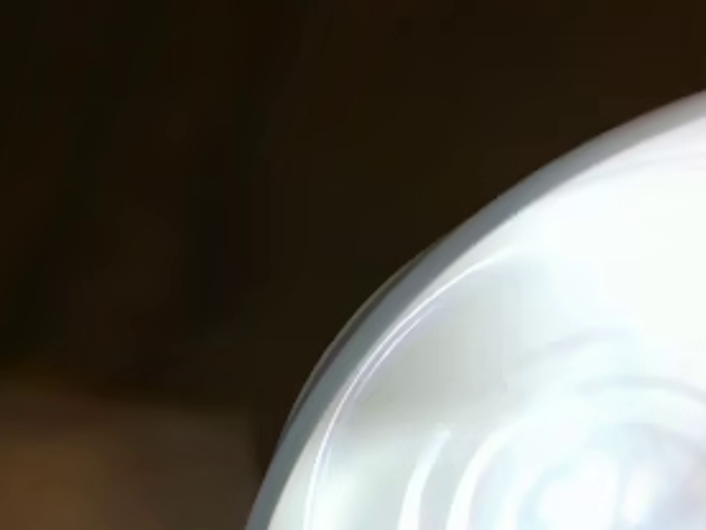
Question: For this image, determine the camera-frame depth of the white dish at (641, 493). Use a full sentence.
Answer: The photo places the white dish at (641, 493) at a depth of 12.9 centimetres.

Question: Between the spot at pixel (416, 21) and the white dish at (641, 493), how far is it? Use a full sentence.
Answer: In the real scene, the white dish at (641, 493) and the spot at pixel (416, 21) are separated by 7.6 centimetres, point to point.

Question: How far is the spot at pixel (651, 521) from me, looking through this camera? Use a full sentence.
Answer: In camera coordinates, the spot at pixel (651, 521) has a depth of 13.0 centimetres.

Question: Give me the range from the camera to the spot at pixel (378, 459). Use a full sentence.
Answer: The spot at pixel (378, 459) has a depth from the camera of 12.1 centimetres.

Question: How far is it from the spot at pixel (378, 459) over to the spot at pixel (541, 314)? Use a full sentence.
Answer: The distance from the spot at pixel (378, 459) to the spot at pixel (541, 314) is 3.1 centimetres.

